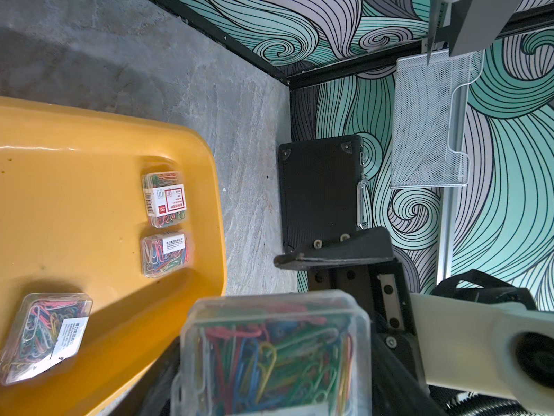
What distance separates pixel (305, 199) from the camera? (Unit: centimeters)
Approximately 61.4 centimeters.
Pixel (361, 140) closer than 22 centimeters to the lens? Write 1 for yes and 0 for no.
0
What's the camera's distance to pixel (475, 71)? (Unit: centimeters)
Approximately 51.7 centimeters.
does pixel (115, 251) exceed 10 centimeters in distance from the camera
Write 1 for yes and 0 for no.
1
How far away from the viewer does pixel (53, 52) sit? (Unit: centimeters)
Approximately 23.3 centimeters.
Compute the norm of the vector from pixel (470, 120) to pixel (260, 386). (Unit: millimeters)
Approximately 725 millimeters.
